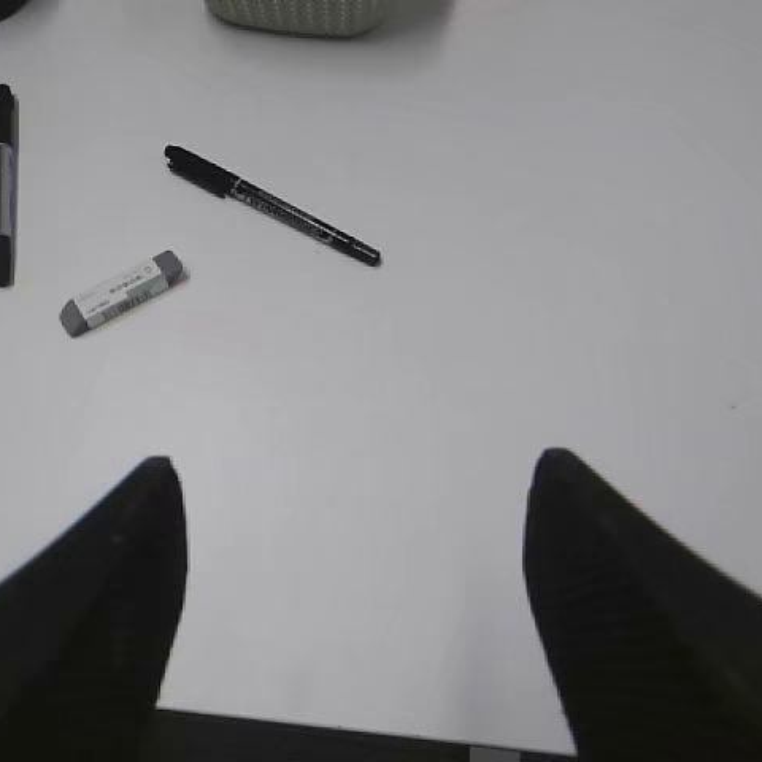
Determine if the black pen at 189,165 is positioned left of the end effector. yes
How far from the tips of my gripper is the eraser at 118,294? 29.9 cm
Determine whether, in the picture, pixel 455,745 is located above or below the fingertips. below
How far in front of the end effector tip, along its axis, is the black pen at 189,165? 33.8 cm
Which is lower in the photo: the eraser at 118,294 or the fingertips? the fingertips
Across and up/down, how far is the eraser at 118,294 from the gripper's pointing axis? 11.5 cm left, 6.2 cm down
